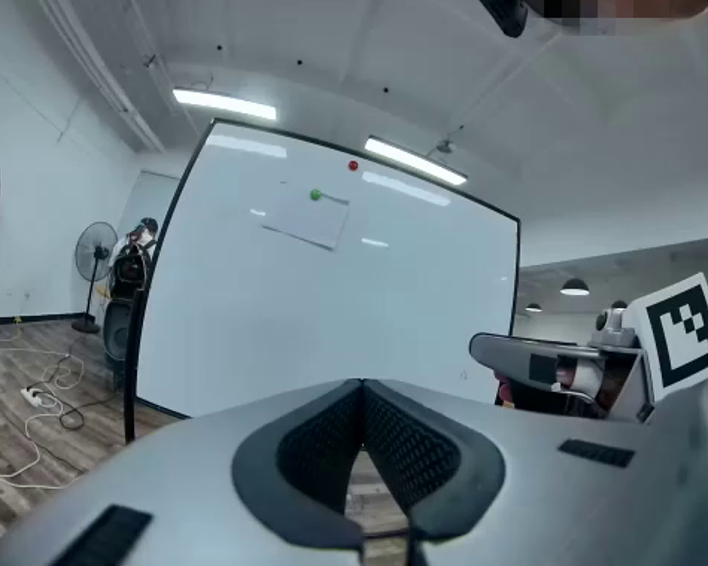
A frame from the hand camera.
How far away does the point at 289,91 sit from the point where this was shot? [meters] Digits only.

2.212

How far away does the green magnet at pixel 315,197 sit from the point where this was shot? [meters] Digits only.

0.606

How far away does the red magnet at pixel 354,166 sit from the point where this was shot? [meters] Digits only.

0.634

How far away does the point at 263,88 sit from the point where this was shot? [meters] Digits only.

2.192

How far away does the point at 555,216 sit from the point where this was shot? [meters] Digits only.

2.324

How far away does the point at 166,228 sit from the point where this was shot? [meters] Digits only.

0.516

